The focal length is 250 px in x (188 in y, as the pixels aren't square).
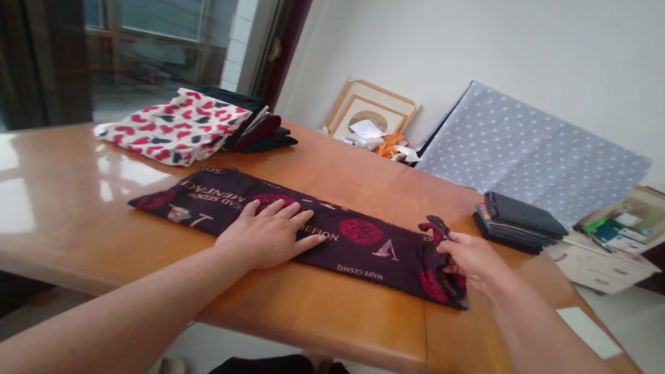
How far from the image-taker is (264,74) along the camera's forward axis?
4.393ft

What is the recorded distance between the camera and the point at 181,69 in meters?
1.668

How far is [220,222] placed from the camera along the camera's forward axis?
43.0 centimetres

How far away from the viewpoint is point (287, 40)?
4.021 feet

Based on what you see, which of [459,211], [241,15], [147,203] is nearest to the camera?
[147,203]

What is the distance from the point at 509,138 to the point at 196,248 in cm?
154.6

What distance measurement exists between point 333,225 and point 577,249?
1.959 m

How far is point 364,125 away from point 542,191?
130.0 cm

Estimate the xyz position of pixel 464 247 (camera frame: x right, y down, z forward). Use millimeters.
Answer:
(201, 124, 355)

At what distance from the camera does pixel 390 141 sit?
145.0 cm

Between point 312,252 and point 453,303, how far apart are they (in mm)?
255

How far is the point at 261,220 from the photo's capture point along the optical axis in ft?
1.384

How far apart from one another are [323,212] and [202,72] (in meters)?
1.655

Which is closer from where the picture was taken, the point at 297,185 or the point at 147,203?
the point at 147,203

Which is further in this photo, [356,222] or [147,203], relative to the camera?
[356,222]

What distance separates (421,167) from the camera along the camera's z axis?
146.2 cm

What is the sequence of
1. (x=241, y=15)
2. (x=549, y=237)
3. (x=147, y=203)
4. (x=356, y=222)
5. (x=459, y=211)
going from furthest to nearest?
(x=241, y=15) → (x=459, y=211) → (x=549, y=237) → (x=356, y=222) → (x=147, y=203)

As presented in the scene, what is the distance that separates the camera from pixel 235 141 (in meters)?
0.638

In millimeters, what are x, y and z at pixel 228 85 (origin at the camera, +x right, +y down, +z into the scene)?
(-544, -746, 1500)

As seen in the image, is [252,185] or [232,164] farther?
[232,164]

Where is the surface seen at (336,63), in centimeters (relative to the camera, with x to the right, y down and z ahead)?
(3.2, -98.6, 147.5)

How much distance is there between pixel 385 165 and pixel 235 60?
114.3 cm

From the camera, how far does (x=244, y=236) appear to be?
0.377 meters
